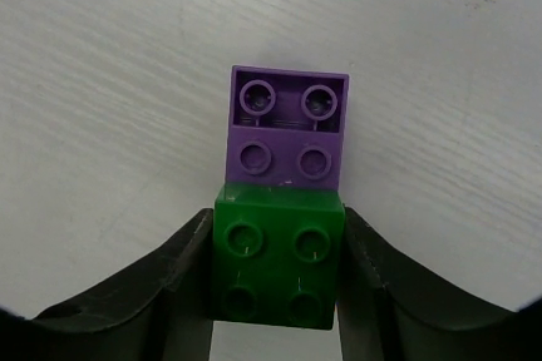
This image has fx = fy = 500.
[INFO] the purple lego est. width: 3.1 cm
[INFO] the green brick @ (276, 233) distance from the purple lego @ (287, 113): 3.4 cm
[INFO] measured depth of the green brick: 12.0 cm
[INFO] the purple lego depth: 13.5 cm
